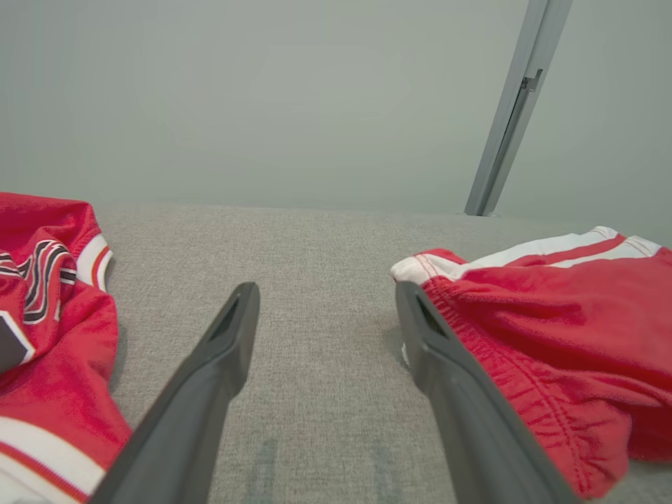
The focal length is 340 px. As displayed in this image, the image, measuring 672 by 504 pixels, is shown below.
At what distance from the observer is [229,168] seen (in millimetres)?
629

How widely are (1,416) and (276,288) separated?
0.148 meters

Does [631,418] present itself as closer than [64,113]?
Yes

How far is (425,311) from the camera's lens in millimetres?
91

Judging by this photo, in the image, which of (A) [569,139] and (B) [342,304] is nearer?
(B) [342,304]

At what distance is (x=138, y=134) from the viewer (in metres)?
0.589

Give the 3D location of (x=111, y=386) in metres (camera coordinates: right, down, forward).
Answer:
(-0.111, 0.067, 0.164)

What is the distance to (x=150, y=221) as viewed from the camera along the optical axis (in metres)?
0.324

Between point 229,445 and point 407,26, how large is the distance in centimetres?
59.2

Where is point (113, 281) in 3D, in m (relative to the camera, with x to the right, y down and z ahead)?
(-0.154, 0.020, 0.236)

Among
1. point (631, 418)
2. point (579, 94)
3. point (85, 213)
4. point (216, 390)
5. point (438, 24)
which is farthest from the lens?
point (579, 94)

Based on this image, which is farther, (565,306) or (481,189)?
(481,189)

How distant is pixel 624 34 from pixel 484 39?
23.6 cm

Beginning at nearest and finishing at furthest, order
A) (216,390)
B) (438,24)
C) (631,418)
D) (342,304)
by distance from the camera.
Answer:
1. (216,390)
2. (631,418)
3. (342,304)
4. (438,24)

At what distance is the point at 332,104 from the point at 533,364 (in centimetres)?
53.2

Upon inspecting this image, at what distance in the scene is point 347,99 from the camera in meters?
0.578

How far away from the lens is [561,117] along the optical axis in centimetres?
61.5

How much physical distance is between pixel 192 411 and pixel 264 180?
2.003 feet

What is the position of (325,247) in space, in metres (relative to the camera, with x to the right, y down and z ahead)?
(-0.008, -0.004, 0.293)

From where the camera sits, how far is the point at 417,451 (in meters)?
0.146

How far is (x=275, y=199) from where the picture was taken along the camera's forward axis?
2.181ft

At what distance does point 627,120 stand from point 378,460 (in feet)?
2.544

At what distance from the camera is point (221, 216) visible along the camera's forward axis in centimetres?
34.8
